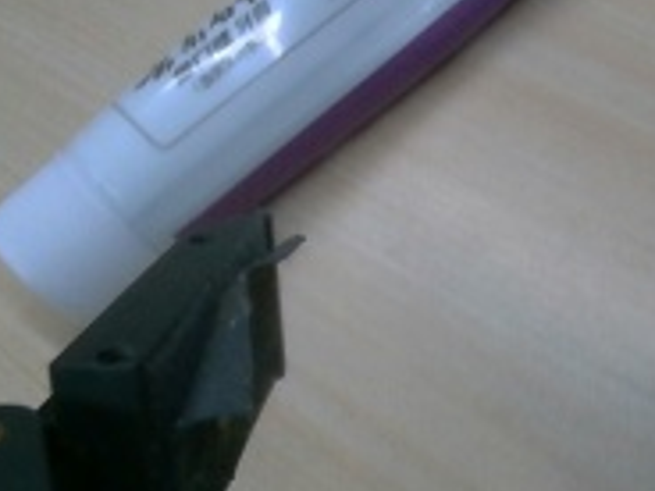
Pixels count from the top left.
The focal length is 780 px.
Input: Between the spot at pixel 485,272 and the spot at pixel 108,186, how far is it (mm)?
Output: 70 mm
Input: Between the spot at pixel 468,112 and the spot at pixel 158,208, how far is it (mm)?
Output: 65 mm
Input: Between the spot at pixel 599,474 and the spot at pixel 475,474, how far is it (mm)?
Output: 21 mm
